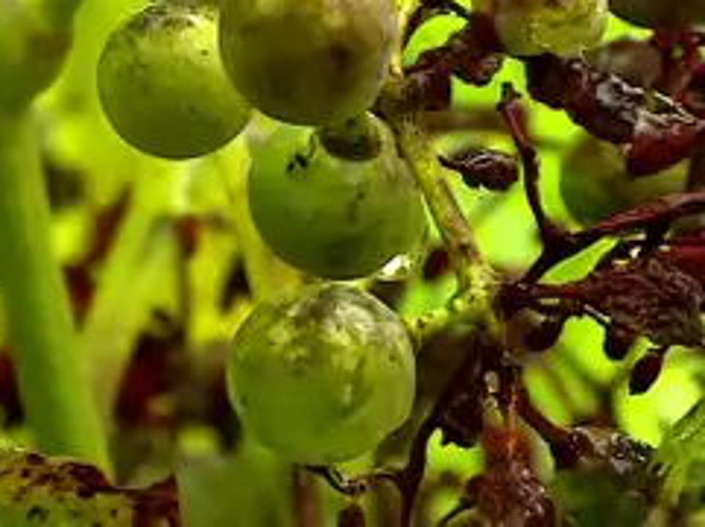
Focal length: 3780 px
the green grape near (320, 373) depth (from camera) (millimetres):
274
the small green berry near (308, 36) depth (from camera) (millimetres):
264
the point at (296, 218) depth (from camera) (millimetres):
282
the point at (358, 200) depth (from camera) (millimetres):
280
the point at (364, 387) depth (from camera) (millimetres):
274
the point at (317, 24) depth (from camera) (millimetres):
264
